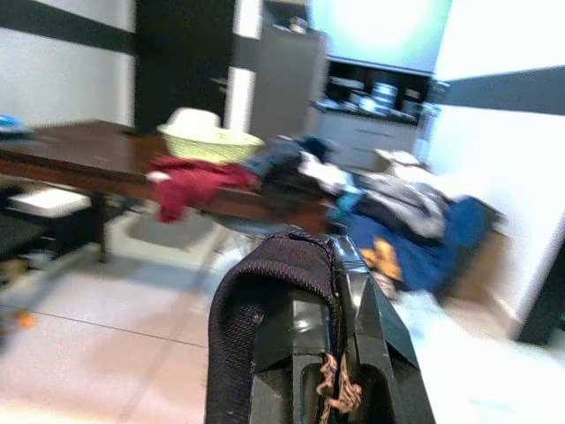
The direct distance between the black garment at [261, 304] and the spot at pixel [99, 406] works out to 108.5 centimetres.
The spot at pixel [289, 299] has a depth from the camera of 7.7 centimetres.
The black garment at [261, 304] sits 8.2 centimetres from the camera.
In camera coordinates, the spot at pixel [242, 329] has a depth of 8.8 centimetres.
